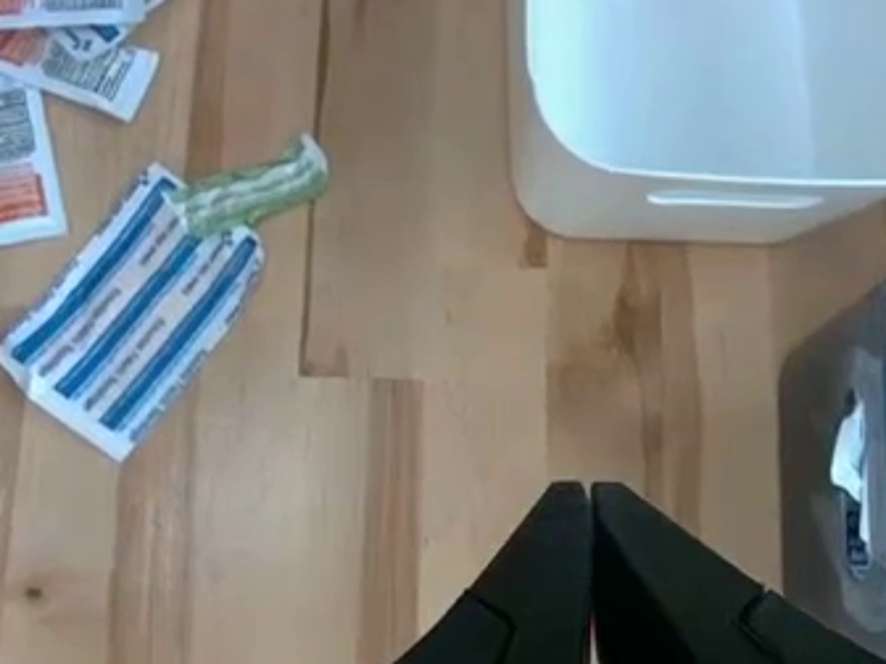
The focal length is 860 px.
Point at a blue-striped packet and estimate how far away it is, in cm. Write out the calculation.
Location: (104, 351)
Edges: (54, 412), (196, 238)
Apparent span = √((196 - 54)² + (412 - 238)²) = 225 px
Actual span ≈ 7.4 cm
Depth = focal length · actual span / apparent span = 860 · 7.4 / 225 = 28.3 cm
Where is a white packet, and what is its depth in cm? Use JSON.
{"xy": [11, 206], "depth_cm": 29.0}
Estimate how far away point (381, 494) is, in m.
0.295
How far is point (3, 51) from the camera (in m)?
0.296
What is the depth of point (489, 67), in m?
0.331
